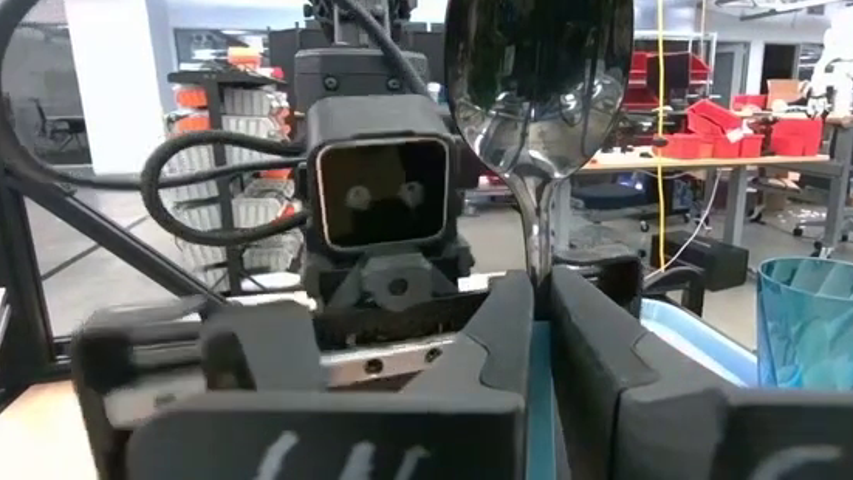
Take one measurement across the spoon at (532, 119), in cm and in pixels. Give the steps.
Physical size ≈ 3.7 cm
Opposite edges: (454, 119), (616, 119)
Size in pixels = 616 − 454 = 162 px
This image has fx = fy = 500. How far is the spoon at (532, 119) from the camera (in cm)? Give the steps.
Distance = focal length × physical size / size in pixels = 500 × 3.7 / 162 = 11.4 cm
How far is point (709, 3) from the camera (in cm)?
500.0
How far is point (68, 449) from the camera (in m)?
0.40
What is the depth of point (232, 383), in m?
0.13
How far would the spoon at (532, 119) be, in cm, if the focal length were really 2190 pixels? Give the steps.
Distance = focal length × physical size / size in pixels = 2190 × 3.7 / 162 = 50.0 cm
